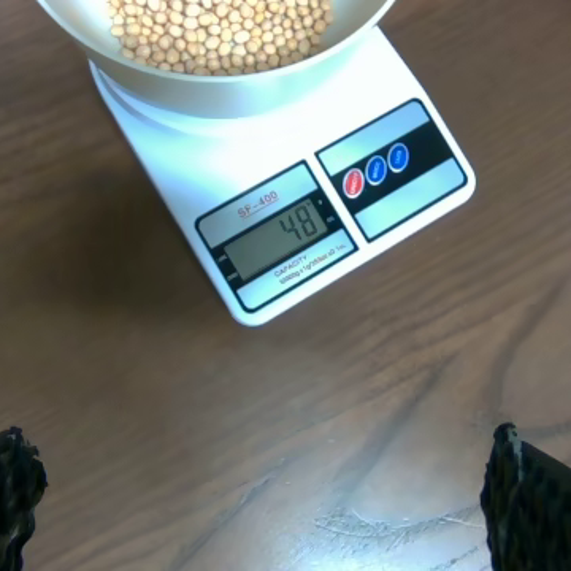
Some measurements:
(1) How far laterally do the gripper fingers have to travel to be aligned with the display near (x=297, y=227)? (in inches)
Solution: 0.6 in right
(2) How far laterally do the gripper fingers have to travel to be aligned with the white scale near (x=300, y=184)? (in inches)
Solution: 0.7 in right
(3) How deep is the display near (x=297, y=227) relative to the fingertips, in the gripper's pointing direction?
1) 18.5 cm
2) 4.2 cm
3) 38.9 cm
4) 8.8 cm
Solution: 1)
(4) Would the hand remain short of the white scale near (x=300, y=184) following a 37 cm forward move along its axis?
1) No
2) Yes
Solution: 1)
